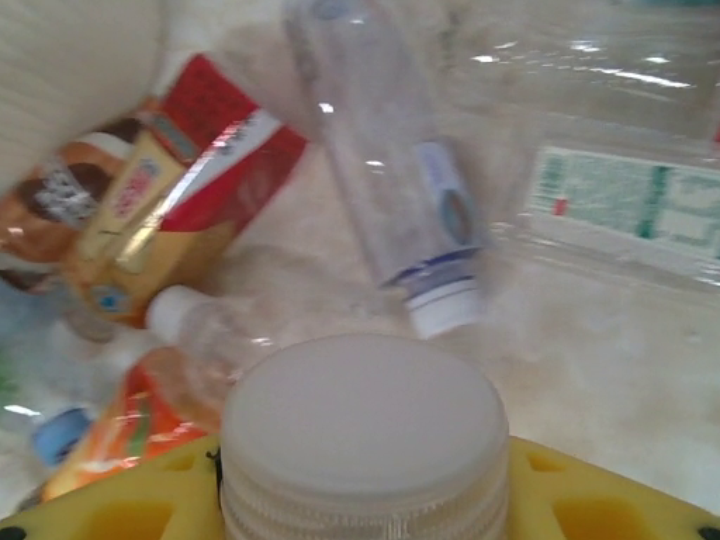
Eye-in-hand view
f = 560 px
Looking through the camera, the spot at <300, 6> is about 26 centimeters away.
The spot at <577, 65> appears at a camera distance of 26 centimeters.
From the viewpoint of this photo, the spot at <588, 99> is 26 centimeters away.
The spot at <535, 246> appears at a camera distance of 26 centimeters.
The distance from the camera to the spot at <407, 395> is 8 centimeters.
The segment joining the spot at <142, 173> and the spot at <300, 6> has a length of 11 centimeters.
